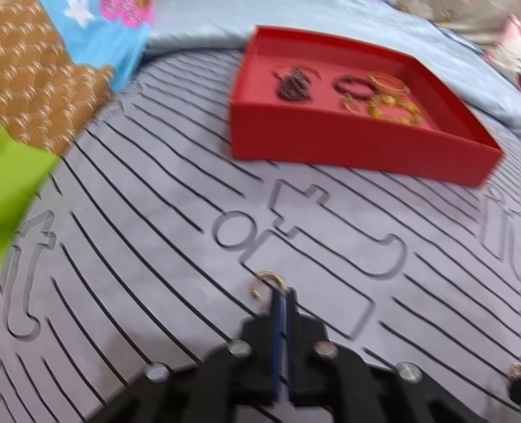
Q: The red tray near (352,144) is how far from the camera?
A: around 6.9 inches
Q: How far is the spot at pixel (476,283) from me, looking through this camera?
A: around 5.5 inches
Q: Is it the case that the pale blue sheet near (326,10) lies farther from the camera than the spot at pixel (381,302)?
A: yep
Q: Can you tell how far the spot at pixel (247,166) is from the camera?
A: around 7.6 inches
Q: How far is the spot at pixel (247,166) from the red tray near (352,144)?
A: around 3.0 inches
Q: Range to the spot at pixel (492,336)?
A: around 4.5 inches
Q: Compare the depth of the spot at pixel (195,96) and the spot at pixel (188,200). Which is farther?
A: the spot at pixel (195,96)
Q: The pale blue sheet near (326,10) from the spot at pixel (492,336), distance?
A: around 28.5 inches
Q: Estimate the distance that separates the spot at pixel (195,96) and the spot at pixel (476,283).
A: around 12.0 inches
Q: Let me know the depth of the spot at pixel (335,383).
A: around 2.3 inches
